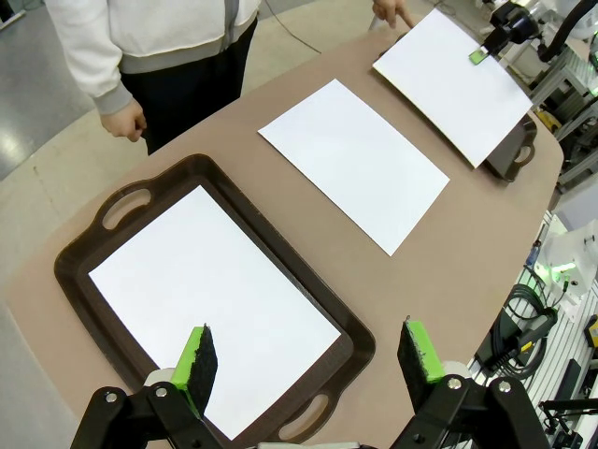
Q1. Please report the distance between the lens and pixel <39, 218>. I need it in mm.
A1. About 1248 millimetres

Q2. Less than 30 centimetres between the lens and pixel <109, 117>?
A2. No

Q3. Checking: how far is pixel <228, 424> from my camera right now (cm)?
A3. About 38.0 centimetres

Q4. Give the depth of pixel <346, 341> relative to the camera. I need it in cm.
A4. About 44.8 centimetres

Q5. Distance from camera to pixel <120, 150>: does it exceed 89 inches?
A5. No

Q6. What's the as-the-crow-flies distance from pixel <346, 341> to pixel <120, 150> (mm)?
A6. About 1451 millimetres

